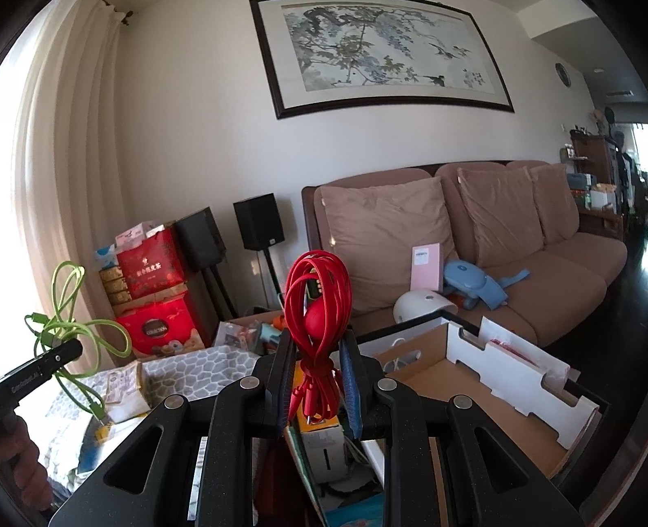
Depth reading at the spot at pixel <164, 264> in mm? 803 mm from the camera.
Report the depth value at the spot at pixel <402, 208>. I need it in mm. That's 985 mm.
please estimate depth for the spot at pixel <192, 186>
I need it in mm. The camera is 1113 mm from the spot at pixel <192, 186>.
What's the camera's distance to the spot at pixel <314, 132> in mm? 1144 mm, roughly.
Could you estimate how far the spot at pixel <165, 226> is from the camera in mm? That's 805 mm.
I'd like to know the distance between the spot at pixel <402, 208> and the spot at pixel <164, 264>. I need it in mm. Best guess: 962 mm.
